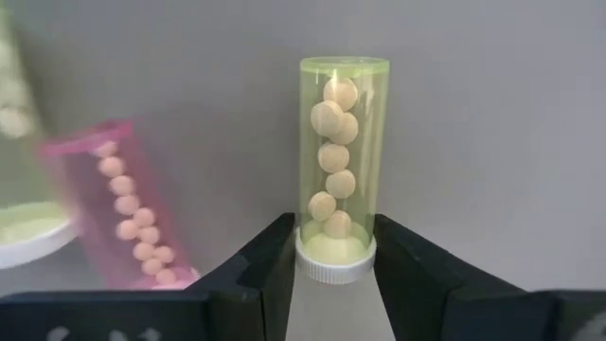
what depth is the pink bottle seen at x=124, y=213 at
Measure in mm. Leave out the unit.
95
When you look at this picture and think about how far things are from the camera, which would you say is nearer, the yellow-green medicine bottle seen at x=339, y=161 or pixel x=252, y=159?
yellow-green medicine bottle seen at x=339, y=161
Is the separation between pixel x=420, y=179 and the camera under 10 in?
Yes.
